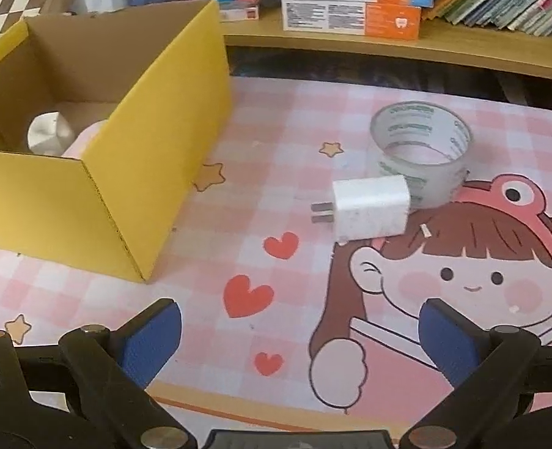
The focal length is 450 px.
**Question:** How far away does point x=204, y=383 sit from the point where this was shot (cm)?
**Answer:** 26.2 centimetres

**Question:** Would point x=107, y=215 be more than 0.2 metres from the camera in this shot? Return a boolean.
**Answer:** True

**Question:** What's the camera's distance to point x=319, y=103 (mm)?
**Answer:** 431 millimetres

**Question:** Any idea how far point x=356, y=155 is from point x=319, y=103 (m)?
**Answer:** 0.082 metres

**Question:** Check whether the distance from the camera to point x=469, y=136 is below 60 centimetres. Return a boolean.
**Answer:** True

